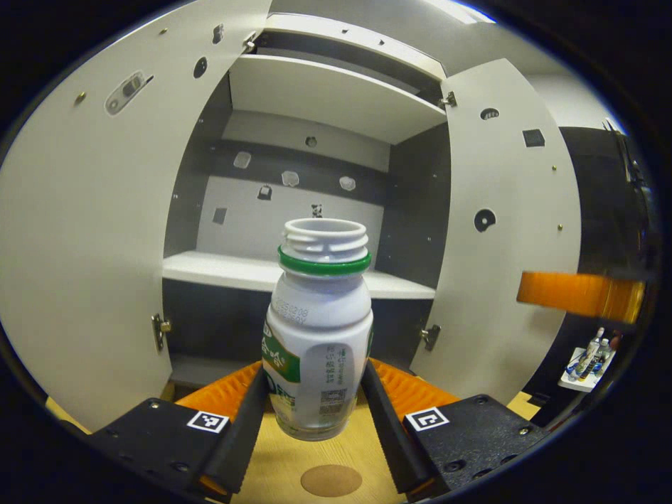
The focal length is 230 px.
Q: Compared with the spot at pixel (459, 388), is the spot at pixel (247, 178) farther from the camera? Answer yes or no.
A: Yes
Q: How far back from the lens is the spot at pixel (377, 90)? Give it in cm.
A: It's about 35.8 cm away.
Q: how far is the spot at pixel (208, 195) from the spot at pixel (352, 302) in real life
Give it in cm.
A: My estimate is 53.6 cm.
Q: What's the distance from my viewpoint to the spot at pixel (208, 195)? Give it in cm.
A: Looks like 47.8 cm.
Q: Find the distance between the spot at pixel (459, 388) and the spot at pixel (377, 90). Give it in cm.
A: 66.1 cm or so.
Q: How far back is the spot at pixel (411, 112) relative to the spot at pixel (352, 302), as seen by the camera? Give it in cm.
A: That's about 33.4 cm.
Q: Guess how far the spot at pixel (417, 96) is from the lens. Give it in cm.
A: That's 47.9 cm.
